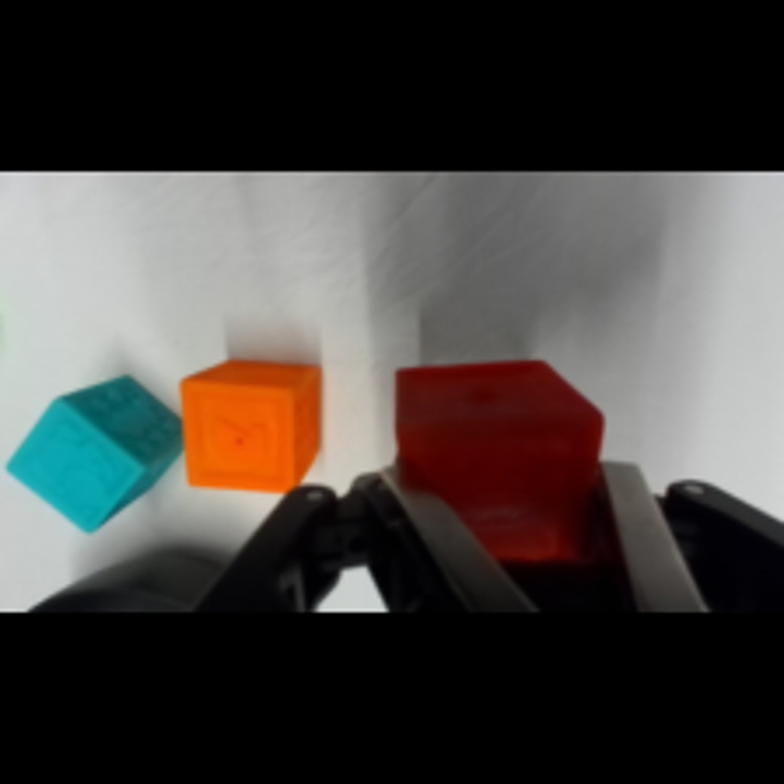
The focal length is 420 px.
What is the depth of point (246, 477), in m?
0.209
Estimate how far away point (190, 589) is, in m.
0.227
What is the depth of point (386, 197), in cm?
21.5
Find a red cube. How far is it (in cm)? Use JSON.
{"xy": [509, 446], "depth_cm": 10.8}
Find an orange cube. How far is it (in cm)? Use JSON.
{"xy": [250, 425], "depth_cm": 20.2}
